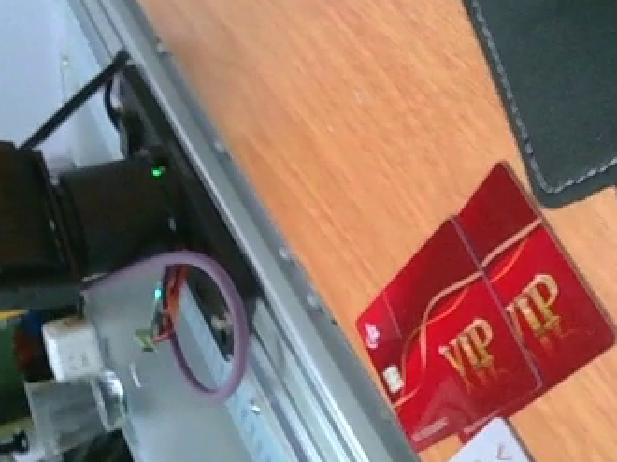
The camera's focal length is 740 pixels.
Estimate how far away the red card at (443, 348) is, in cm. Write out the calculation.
True span ≈ 5.3 cm
Edge pixels: (403, 270), (480, 420)
Span in the image = √((480 − 403)² + (420 − 270)²) = 169 px
Distance = focal length × true span / span in the image = 740 × 5.3 / 169 = 23.2 cm
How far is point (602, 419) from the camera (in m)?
0.177
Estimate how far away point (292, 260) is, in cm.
33.7
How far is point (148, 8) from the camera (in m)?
0.431
